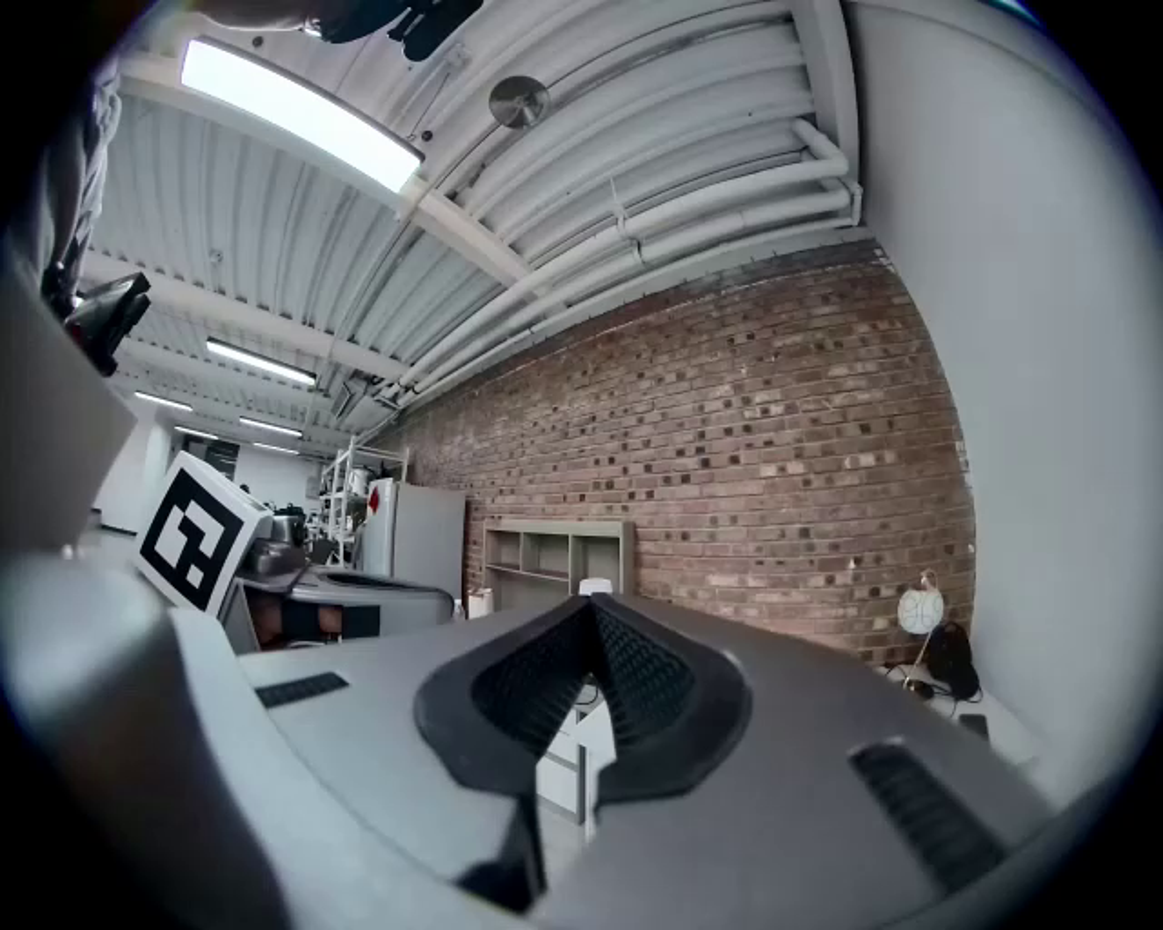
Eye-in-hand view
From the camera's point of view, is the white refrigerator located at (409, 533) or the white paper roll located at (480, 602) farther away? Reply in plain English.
The white refrigerator, I'd say.
